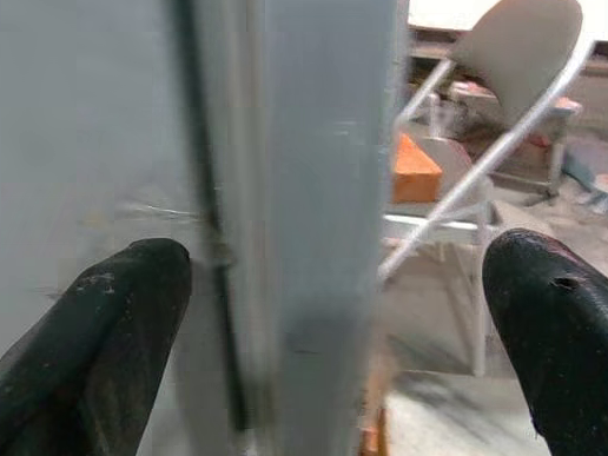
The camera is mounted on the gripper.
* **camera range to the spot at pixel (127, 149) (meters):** 0.103
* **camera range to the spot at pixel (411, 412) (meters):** 0.901
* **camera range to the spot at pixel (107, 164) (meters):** 0.106
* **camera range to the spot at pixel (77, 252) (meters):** 0.119
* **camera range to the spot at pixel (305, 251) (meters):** 0.113
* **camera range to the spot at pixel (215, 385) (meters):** 0.146
